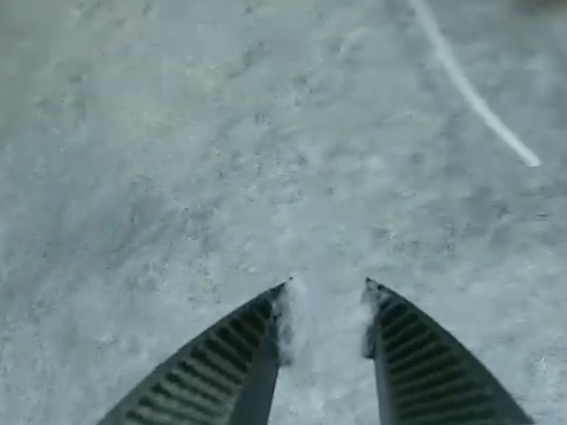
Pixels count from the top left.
the tube seen at (459, 72) camera depth: 8.0 in
distance between the tube seen at (459, 72) and the spot at (79, 240): 7.8 in
nearer the camera, the spot at (472, 387) or the spot at (96, 239): The spot at (472, 387)
closer to viewer the spot at (79, 240) vs the spot at (378, 232): The spot at (378, 232)
the spot at (473, 67) distance from lens: 8.0 in
depth to the spot at (201, 152): 9.5 in
the spot at (186, 225) ↔ the spot at (378, 232) distance: 3.6 in
